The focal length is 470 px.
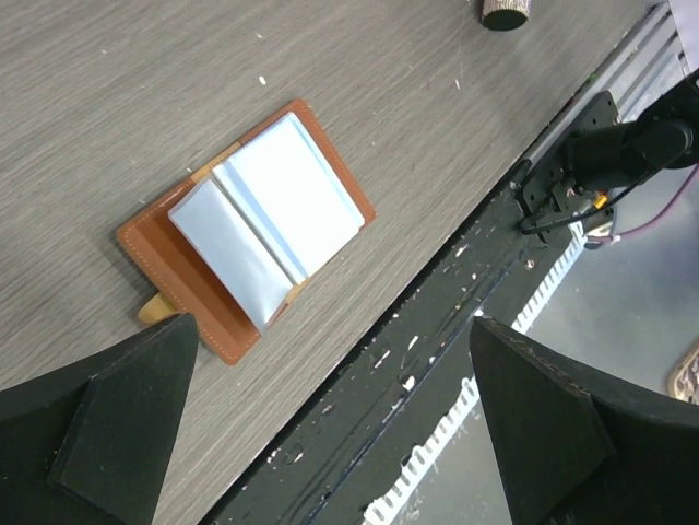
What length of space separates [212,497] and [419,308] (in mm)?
208

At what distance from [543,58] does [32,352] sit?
507 millimetres

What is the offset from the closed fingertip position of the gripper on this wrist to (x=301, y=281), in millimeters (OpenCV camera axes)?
(-27, -6, 177)

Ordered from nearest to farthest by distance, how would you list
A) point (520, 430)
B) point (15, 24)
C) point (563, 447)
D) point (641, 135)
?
point (563, 447) < point (520, 430) < point (15, 24) < point (641, 135)

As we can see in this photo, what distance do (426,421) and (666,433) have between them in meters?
0.36

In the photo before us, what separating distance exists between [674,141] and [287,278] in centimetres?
33.7

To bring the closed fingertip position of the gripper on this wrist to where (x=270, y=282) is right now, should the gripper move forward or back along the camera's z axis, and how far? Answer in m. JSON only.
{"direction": "forward", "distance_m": 0.157}

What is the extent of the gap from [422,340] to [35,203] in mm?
290

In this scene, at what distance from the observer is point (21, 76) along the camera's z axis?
0.793 feet

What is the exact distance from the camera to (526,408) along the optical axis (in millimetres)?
105

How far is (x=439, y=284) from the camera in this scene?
40.8 centimetres

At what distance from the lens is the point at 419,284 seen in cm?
39.7

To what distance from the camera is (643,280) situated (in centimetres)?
59.7

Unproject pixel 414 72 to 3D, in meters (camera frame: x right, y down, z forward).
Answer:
(0.054, -0.156, 0.389)

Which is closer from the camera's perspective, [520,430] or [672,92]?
[520,430]

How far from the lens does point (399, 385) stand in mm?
384

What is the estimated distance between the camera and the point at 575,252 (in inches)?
20.22

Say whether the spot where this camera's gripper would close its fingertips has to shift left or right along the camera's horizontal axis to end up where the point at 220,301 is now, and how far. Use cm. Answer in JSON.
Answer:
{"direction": "left", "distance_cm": 7.2}

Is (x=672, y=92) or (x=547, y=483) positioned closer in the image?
(x=547, y=483)

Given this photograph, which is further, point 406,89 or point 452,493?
point 452,493

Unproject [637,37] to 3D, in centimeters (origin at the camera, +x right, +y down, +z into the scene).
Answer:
(35.6, -27.8, 58.5)

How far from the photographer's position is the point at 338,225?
33.8 centimetres

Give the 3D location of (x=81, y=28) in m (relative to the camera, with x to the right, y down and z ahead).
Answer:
(-0.148, -0.129, 0.256)

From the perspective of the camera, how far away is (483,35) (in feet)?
1.42

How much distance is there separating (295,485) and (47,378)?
0.28 meters

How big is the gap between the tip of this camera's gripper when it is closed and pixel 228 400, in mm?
187

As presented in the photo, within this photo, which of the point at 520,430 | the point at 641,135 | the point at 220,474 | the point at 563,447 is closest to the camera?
the point at 563,447
